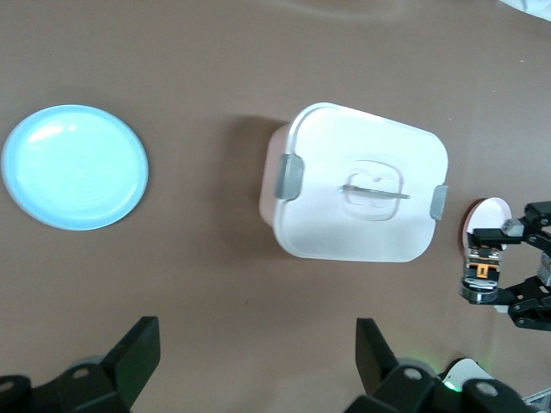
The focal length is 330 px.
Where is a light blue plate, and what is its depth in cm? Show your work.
Position in the image: (75, 163)
Endpoints: (74, 105), (74, 230)
Size in pixels = 230 - 105 = 125 px
Actual size: about 18.4 cm
Depth = focal length * actual size / size in pixels = 330 * 18.4 / 125 = 48.6 cm
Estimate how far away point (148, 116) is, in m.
0.530
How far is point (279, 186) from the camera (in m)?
0.481
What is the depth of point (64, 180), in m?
0.494
